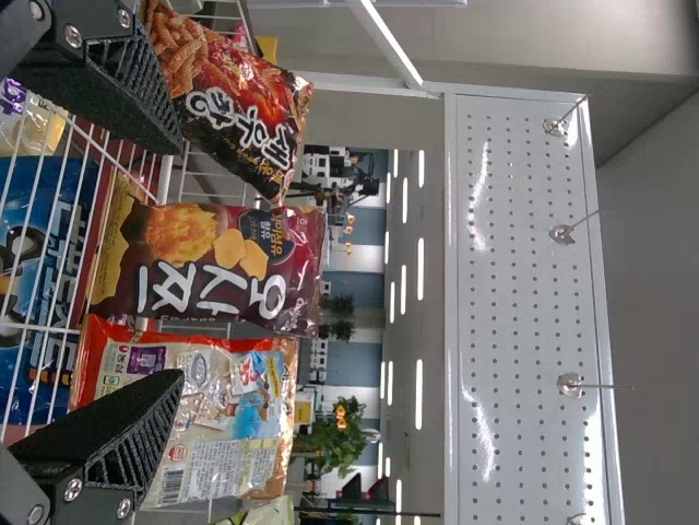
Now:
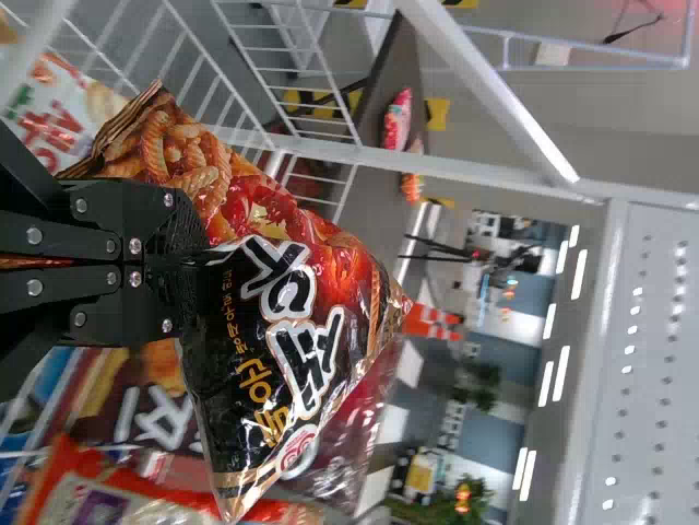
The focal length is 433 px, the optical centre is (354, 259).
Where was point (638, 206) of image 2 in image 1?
[461, 96]
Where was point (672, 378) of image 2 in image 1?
[493, 198]
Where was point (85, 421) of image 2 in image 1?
[105, 302]
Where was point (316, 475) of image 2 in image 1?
[288, 312]
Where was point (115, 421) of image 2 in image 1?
[134, 295]
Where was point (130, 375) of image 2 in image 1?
[137, 258]
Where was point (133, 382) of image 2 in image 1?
[141, 262]
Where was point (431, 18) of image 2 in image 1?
out of view
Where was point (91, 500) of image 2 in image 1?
[133, 353]
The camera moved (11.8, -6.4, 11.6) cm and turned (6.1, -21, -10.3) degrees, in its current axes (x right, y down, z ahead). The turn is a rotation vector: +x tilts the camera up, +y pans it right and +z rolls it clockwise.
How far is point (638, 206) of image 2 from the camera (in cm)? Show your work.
Match in image 1: (461, 96)
Lens distortion: small
Corrected for the turn = (461, 96) rotated by (-6.1, 21, 10.3) degrees = (678, 162)
Parallax in y = 162 - 206 = -44 px
Pixels from centre = 162 - 259 = -97 px
Depth = (focal length × move down - pixels from centre × move ahead) / parallax = (433 × (-6.4) - (-97) × 11.6) / (-44) = (-2771.2 - (-1125.2)) / (-44) = -1646 / (-44) = 37.4 cm
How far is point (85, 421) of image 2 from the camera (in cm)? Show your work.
Match in image 1: (105, 302)
Lens distortion: small
Corrected for the turn = (105, 302) rotated by (-6.1, 21, 10.3) degrees = (277, 314)
Parallax in x = 277 - 85 = 192 px
Pixels from centre = 277 - 354 = -77 px
Depth = (focal length × move right - pixels from centre × move ahead) / parallax = (433 × 11.8 - (-77) × 11.6) / 192 = (5109.4 - (-893.2)) / 192 = 6002.6 / 192 = 31.3 cm
